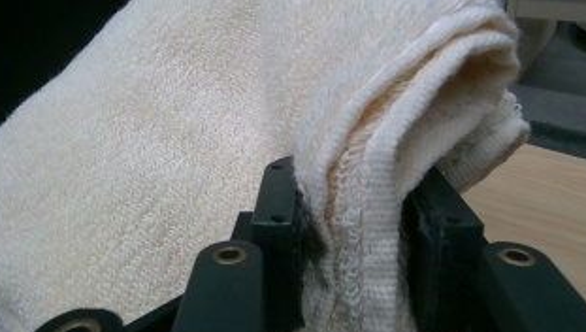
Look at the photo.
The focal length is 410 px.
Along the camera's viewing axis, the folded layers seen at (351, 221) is 7.5 centimeters out.
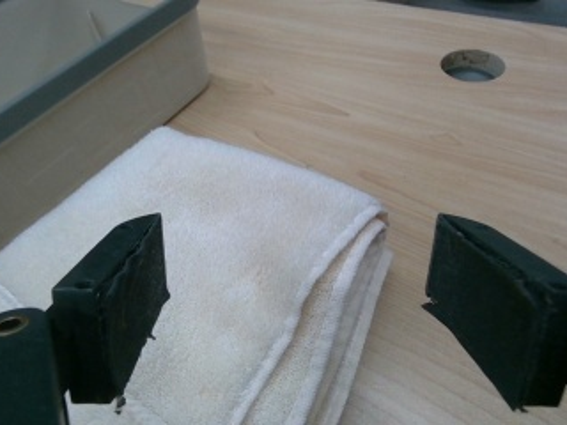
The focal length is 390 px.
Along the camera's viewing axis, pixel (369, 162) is 27.0 centimeters out.
